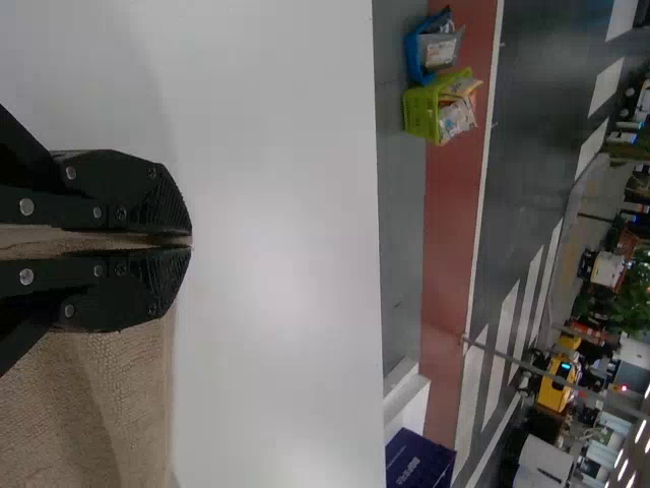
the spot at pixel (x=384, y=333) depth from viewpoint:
2.33 m.
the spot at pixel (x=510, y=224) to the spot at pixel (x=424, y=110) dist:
2.48 m.
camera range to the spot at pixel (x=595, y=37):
4.47 m.
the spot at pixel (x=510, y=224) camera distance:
3.81 m.
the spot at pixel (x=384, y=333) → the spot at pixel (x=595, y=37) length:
4.48 m.
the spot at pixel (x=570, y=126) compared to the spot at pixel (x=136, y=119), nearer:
The spot at pixel (x=136, y=119).
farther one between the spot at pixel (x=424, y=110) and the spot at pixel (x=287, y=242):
The spot at pixel (x=424, y=110).
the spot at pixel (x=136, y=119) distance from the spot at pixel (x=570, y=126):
5.55 m.
